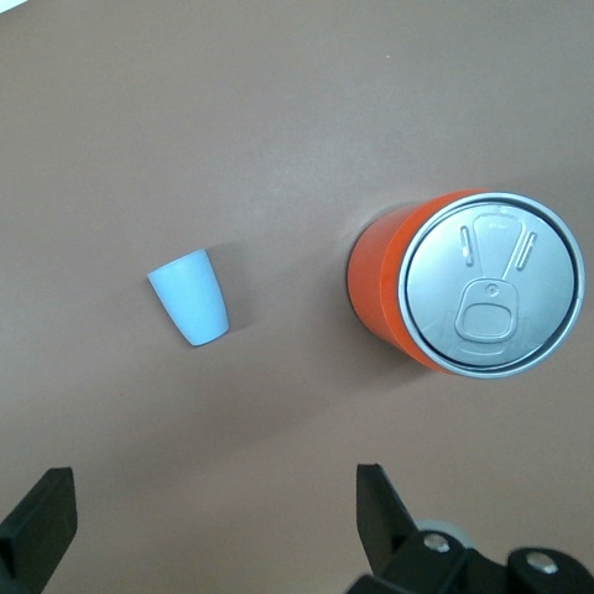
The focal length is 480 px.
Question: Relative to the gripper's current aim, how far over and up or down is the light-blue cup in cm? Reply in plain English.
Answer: Shift 5.8 cm to the left and 2.9 cm up.

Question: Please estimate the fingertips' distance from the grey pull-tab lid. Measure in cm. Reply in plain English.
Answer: Close to 34.7 cm.

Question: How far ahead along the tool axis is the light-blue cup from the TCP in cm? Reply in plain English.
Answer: 41.0 cm or so.

